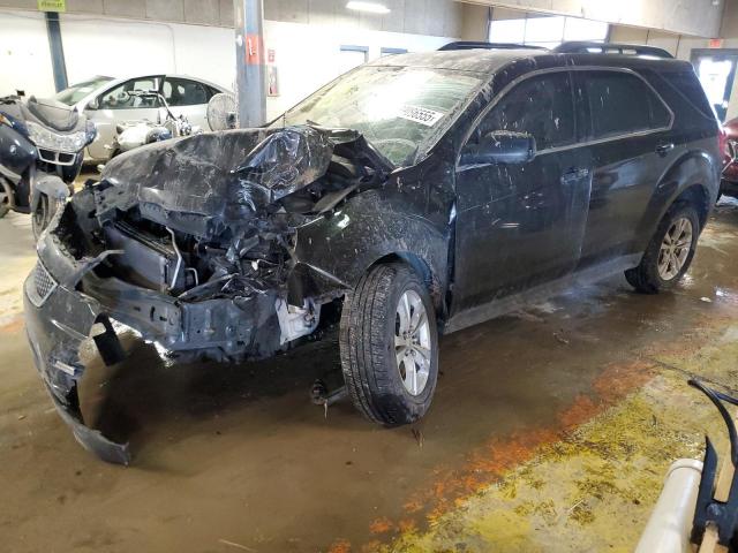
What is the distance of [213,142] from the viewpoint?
258cm

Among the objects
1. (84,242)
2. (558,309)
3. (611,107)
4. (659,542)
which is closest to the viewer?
(659,542)

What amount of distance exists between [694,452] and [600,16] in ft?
36.1

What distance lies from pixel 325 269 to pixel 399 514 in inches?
39.6

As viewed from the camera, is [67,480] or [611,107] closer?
[67,480]

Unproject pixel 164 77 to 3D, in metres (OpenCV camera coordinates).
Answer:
(-3.28, -3.19, 9.30)

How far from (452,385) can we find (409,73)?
1.87m

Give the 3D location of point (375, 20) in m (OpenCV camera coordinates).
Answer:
(0.17, -7.01, 15.84)

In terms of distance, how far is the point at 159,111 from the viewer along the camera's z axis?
923cm

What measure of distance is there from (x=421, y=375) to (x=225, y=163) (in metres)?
1.35

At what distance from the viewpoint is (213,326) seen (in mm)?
2416

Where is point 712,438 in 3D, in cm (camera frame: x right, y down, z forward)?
(165, 78, 279)

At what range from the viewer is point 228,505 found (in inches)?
89.5

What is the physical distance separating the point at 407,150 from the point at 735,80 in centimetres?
1307

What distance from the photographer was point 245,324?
2.47m

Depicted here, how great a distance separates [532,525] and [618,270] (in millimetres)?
2439

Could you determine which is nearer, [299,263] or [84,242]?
[299,263]

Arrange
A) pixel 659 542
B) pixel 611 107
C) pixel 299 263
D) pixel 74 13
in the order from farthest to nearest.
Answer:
1. pixel 74 13
2. pixel 611 107
3. pixel 299 263
4. pixel 659 542

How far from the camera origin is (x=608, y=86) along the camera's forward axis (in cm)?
366

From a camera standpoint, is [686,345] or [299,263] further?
[686,345]

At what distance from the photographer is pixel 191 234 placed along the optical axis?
8.30 ft

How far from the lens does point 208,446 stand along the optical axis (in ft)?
8.61

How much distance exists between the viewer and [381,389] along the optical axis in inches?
100
